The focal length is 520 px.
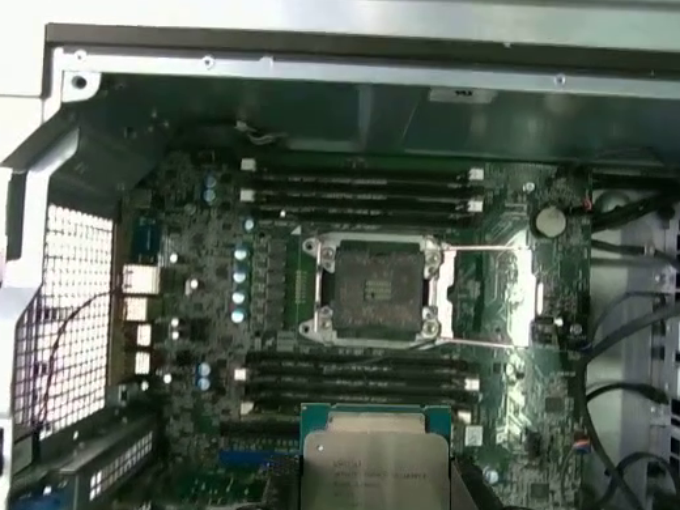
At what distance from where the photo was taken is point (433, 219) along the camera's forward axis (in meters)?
0.348

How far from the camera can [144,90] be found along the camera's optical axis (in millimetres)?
231

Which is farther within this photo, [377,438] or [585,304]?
[585,304]

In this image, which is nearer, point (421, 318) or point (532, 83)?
point (532, 83)

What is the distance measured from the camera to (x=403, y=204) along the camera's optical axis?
349 mm

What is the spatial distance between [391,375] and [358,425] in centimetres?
19.6

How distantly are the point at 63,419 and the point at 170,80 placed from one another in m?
0.177

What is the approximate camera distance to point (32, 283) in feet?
0.695

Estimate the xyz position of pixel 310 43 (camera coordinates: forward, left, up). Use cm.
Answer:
(20.3, 1.1, 8.2)

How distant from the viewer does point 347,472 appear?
0.486 feet

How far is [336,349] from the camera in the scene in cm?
34.5

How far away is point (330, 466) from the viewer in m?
0.148

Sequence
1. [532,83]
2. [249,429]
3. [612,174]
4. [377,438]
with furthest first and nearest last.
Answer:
[612,174] > [249,429] > [532,83] > [377,438]

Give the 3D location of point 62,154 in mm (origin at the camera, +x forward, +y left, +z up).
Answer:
(217, 116, 42)

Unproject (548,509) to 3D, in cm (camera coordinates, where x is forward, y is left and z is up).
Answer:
(34.1, -14.1, -17.2)

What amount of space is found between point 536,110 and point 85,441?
0.280 m

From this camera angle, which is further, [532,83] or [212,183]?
[212,183]

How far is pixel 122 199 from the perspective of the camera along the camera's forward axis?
0.316m

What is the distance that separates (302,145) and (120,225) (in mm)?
124

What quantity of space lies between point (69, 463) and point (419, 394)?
0.676 ft

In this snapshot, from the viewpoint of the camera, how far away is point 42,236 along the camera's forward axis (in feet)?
0.705

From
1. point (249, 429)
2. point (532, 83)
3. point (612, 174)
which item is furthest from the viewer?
point (612, 174)

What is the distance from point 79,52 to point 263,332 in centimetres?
20.0
